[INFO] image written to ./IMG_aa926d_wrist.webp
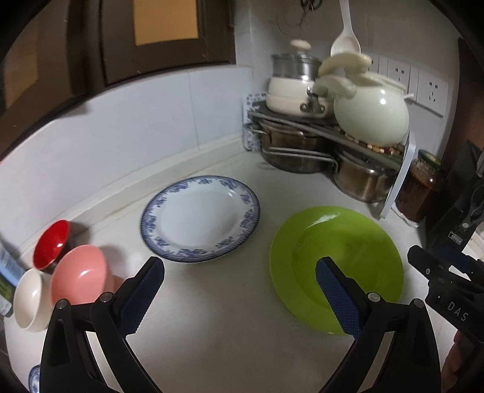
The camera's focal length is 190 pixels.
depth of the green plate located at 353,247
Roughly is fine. 0.25 metres
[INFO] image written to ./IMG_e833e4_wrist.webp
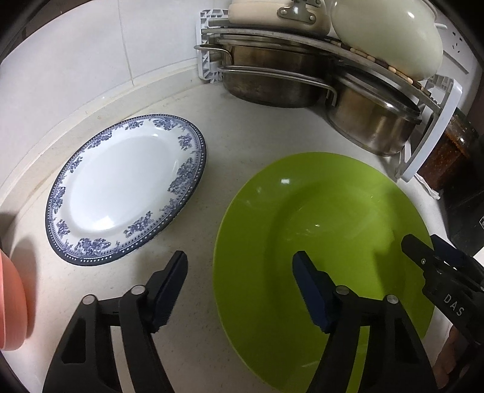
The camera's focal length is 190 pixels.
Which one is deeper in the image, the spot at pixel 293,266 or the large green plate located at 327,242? The large green plate located at 327,242
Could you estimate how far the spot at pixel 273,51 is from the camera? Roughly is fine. 0.19 metres
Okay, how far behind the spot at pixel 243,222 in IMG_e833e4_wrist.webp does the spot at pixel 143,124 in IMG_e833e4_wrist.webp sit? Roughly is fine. 0.09 metres
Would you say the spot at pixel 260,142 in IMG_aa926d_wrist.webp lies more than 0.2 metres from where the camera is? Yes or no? Yes
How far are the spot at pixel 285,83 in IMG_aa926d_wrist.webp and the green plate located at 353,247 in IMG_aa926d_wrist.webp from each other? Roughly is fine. 0.34 metres
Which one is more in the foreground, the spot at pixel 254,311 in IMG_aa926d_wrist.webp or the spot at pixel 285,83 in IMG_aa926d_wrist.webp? The spot at pixel 254,311 in IMG_aa926d_wrist.webp
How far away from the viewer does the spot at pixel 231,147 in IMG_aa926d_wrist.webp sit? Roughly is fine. 0.48 metres
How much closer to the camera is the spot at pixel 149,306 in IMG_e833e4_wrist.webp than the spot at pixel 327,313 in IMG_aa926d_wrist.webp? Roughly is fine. 0.11 metres
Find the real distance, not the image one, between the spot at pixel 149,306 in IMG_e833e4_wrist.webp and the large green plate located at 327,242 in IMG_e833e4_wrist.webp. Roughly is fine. 0.13 metres
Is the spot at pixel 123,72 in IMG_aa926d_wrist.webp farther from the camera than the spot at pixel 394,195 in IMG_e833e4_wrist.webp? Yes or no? Yes
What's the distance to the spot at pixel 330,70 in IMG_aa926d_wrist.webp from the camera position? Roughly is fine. 0.24 metres
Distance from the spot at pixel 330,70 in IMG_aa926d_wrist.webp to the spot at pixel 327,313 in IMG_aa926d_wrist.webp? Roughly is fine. 0.38 metres
